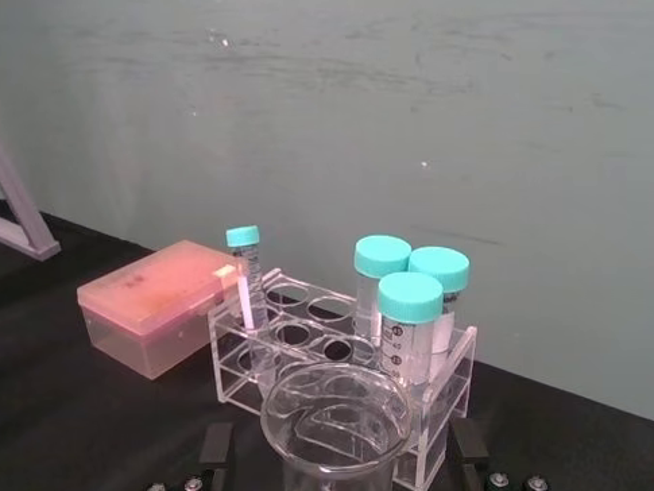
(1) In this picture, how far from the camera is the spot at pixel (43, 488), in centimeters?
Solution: roughly 30.9 centimeters
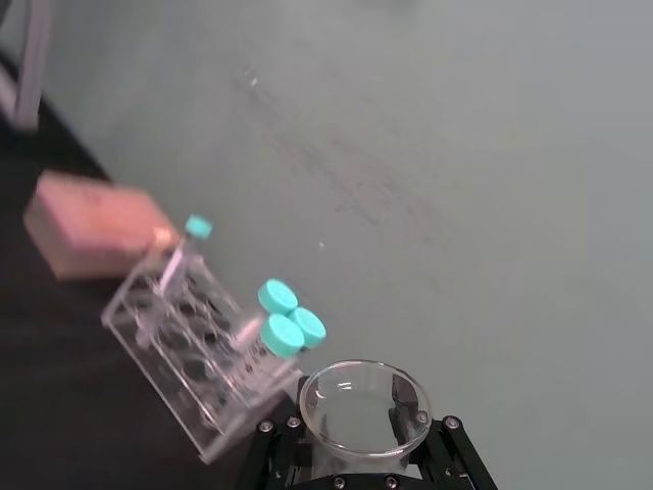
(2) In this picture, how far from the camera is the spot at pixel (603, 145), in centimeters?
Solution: roughly 54.2 centimeters
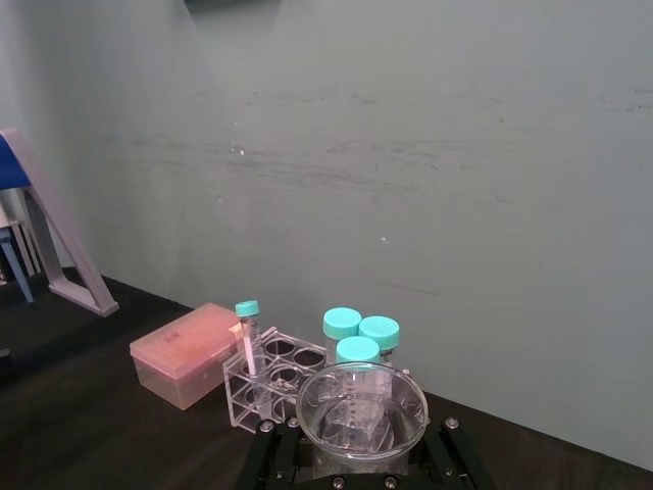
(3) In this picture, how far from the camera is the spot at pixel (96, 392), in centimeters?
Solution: roughly 44.4 centimeters
